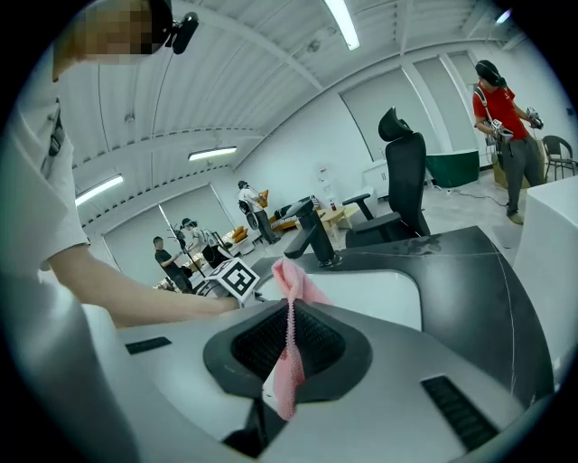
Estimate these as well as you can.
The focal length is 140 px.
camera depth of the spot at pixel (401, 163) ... 2 feet
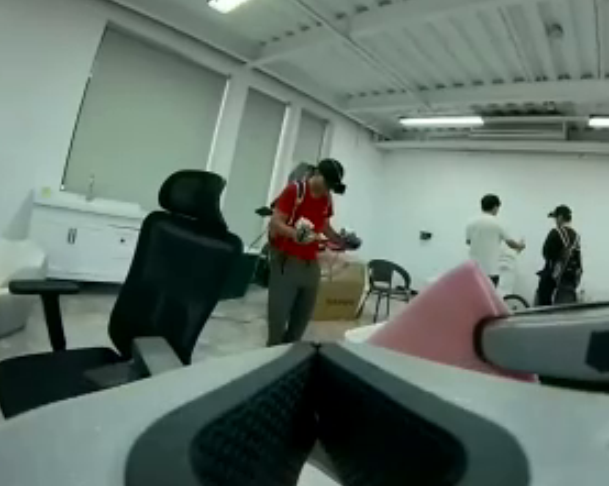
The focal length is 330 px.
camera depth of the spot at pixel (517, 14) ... 6 feet
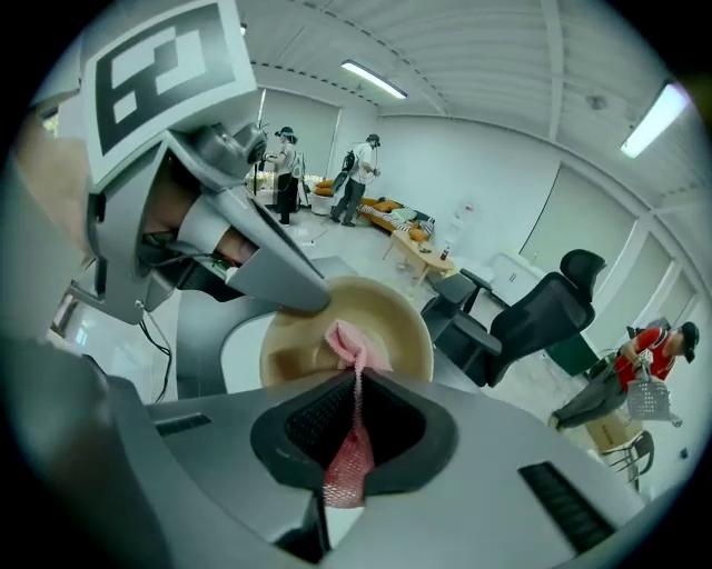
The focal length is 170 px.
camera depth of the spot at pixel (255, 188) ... 9 feet
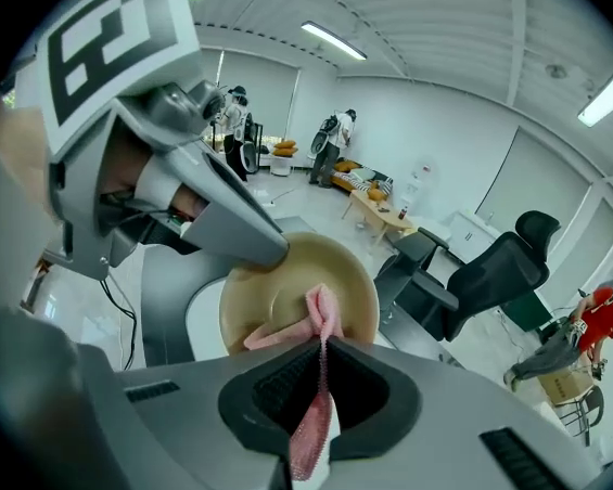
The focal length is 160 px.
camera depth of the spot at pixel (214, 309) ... 1 foot
